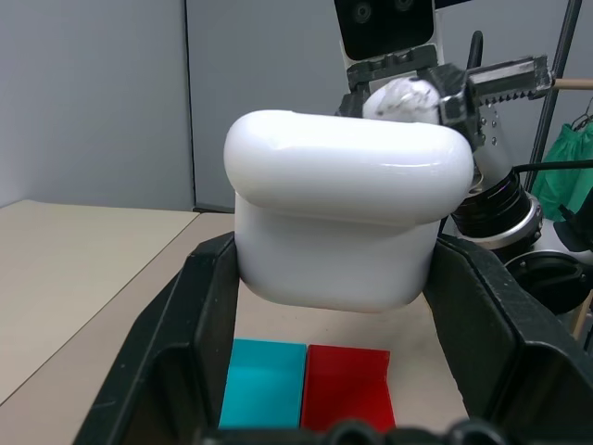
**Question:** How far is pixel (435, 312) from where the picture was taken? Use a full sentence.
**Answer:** In camera coordinates, pixel (435, 312) has a depth of 9.3 cm.

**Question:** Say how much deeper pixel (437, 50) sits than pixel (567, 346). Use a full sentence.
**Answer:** Taking pixel (567, 346) as the reference, pixel (437, 50) is farther away by 9.2 cm.

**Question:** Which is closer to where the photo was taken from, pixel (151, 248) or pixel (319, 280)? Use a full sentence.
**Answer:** When pixel (151, 248) and pixel (319, 280) are compared by distance to the camera, the closer is pixel (319, 280).

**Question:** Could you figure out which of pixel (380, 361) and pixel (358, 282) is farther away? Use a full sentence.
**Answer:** Between pixel (380, 361) and pixel (358, 282), the one lying at greater depth is pixel (380, 361).

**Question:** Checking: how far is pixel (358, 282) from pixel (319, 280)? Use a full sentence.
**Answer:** The Euclidean distance from pixel (358, 282) to pixel (319, 280) measures 1.0 cm.

